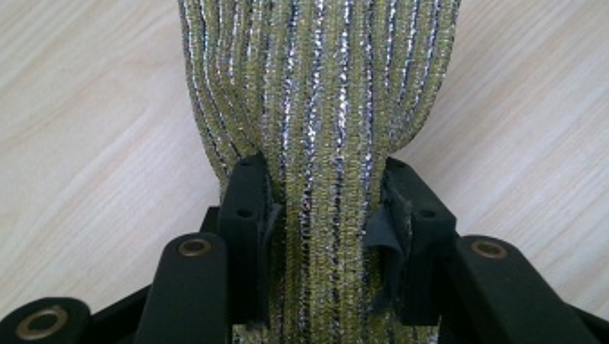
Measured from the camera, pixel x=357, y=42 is nine centimetres away.
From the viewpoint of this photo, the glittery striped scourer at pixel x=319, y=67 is nine centimetres away.
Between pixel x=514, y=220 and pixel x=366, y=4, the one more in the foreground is pixel x=366, y=4.
